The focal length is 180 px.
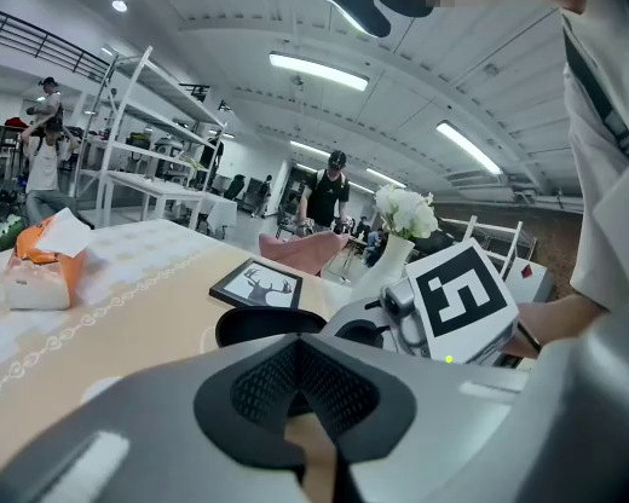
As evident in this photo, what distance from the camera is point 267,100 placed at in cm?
301.9

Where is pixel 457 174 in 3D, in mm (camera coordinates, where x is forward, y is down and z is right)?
(3343, -1668, 3230)

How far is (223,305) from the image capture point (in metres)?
0.277

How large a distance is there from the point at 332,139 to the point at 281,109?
1.568 meters

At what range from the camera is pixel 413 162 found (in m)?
3.814

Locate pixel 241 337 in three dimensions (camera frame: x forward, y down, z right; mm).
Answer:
(214, 115, -94)

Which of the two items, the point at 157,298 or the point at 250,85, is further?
the point at 250,85

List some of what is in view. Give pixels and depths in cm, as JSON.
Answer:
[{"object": "case", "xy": [267, 324], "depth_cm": 24.6}]

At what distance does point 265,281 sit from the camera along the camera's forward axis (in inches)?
15.35

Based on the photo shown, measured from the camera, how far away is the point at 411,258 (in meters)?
4.492

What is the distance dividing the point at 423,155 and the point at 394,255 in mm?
4316

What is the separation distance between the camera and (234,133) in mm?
4543

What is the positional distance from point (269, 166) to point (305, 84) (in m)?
2.754

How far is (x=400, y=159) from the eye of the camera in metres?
3.911

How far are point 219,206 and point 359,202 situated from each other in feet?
12.988

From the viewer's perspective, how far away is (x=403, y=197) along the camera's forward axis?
33.8cm

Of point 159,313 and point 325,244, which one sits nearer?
point 159,313
